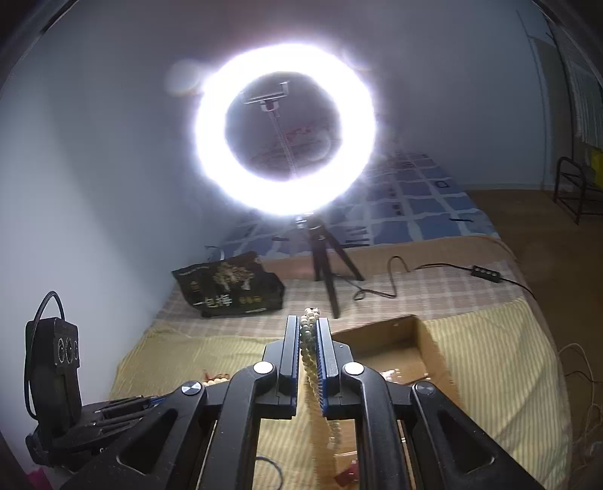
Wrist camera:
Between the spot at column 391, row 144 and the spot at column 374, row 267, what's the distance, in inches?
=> 28.5 in.
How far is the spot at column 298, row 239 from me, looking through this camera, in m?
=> 0.744 m.
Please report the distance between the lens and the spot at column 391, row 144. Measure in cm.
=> 92.3 cm.
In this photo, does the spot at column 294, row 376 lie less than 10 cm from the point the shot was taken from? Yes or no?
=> Yes.
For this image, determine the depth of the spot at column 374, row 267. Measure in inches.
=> 20.6 in.
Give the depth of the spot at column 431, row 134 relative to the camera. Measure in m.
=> 1.209 m.
